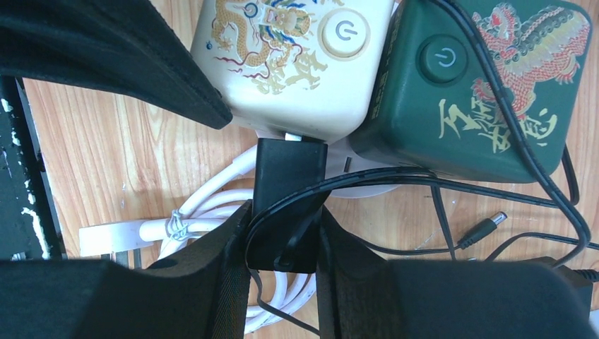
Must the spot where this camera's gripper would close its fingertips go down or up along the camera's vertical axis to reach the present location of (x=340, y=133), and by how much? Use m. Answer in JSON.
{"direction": "up", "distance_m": 0.030}

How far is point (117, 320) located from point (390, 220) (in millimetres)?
179

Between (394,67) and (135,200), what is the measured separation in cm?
17.5

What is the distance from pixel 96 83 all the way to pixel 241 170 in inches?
4.13

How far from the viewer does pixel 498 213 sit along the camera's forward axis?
199mm

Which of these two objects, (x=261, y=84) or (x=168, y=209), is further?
(x=168, y=209)

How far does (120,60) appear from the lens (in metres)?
0.07

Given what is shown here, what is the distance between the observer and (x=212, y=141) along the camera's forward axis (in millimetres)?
186

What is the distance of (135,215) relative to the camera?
195 mm

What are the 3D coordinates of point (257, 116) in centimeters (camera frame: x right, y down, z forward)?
(-1.2, -1.6, 9.5)

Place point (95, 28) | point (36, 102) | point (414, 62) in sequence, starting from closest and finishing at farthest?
point (95, 28) → point (414, 62) → point (36, 102)

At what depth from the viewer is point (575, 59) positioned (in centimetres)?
8.8

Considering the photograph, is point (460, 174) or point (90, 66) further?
point (460, 174)

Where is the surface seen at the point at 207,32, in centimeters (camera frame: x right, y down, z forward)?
(-2.6, -3.9, 8.7)

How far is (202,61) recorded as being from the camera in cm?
8.8

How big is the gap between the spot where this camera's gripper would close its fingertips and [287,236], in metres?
0.04

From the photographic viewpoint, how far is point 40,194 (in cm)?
19.2

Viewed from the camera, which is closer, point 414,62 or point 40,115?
point 414,62

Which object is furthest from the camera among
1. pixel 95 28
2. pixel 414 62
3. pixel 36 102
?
pixel 36 102

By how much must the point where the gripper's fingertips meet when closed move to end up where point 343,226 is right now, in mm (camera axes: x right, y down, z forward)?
(37, 19, 50)

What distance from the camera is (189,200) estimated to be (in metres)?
0.18

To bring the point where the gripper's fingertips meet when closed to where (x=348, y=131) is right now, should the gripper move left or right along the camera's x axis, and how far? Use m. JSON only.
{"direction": "right", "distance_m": 0.022}

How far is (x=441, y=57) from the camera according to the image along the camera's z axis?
0.280ft

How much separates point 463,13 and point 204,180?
6.23 inches

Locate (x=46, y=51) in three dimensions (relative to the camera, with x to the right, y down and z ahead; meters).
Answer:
(-0.058, -0.027, 0.070)

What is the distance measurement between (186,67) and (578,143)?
0.24 meters
